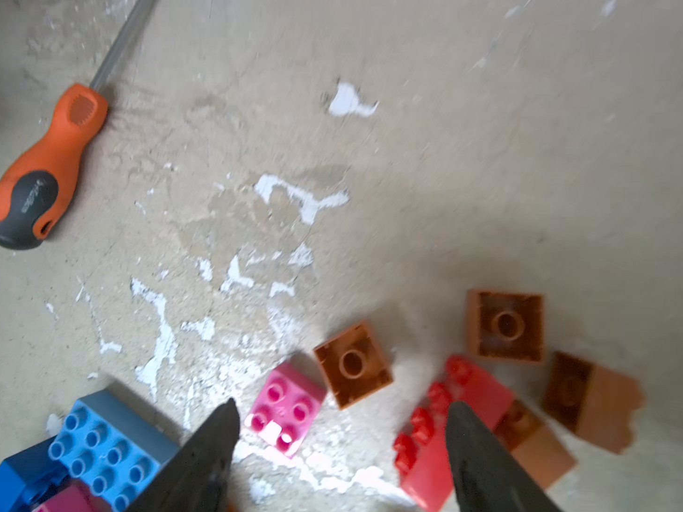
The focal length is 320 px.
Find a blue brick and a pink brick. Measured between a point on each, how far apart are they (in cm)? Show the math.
Blue brick: pixel (112, 450), depth ≈ 17.4 cm
Pink brick: pixel (280, 419), depth ≈ 16.7 cm
Difference across the image ≈ 9.7 cm
Depth difference = 17.4 - 16.7 = 0.7 cm
Straight-line distance = √(difference across the image² + depth difference²) = √(9.7² + 0.7²) = 9.7 cm
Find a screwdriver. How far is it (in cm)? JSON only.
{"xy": [37, 185], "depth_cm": 19.7}
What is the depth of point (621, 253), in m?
0.171
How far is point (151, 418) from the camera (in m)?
0.196
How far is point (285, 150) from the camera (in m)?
0.205
